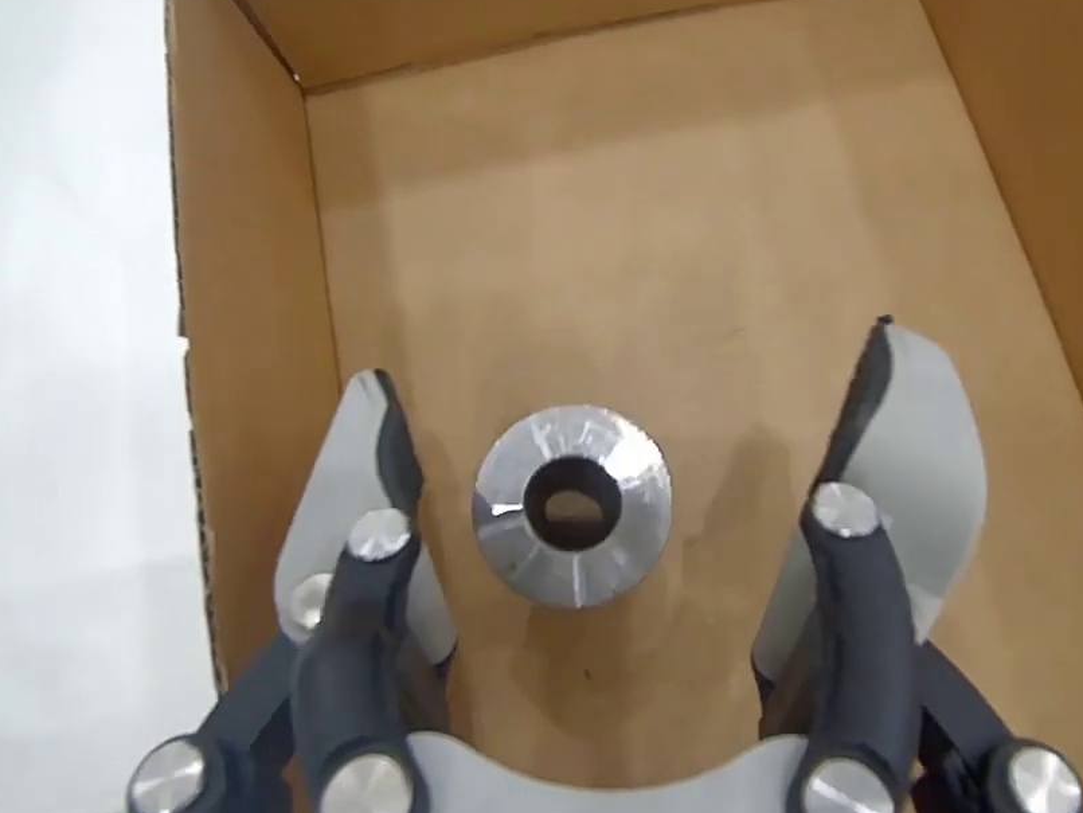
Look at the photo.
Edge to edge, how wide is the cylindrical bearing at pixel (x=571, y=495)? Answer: Roughly 3.7 centimeters.
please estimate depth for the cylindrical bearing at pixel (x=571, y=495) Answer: That's 12.5 centimeters.
